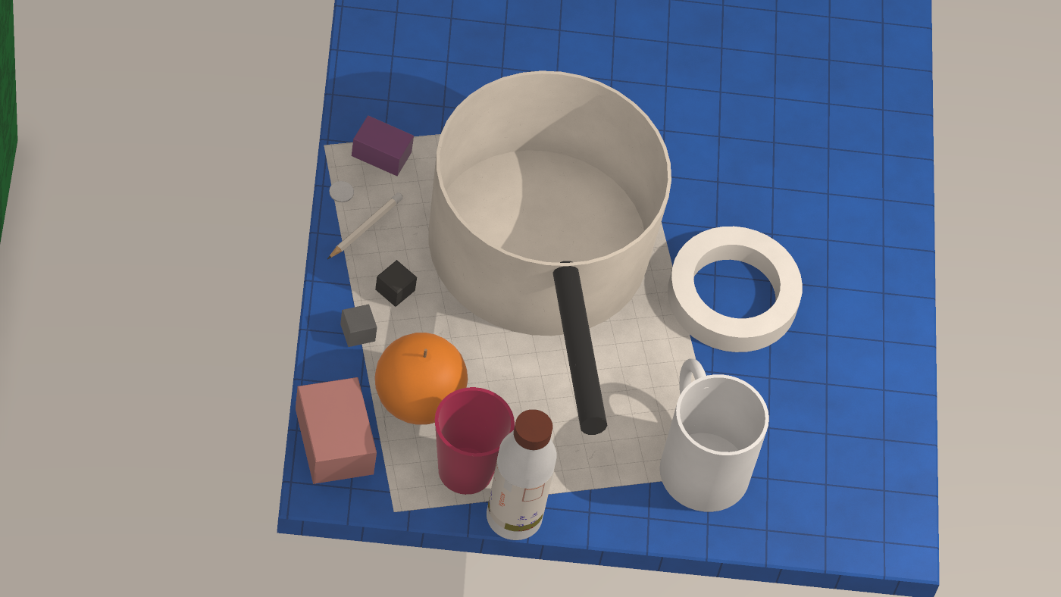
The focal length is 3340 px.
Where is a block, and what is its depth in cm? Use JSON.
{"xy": [336, 430], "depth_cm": 275.0}
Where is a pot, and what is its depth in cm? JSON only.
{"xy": [549, 210], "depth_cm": 293.1}
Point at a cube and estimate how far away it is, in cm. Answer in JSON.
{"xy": [395, 283], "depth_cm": 284.9}
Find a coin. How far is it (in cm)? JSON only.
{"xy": [341, 192], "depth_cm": 292.0}
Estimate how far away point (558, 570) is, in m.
3.590
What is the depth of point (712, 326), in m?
2.861
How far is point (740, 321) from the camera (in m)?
2.867
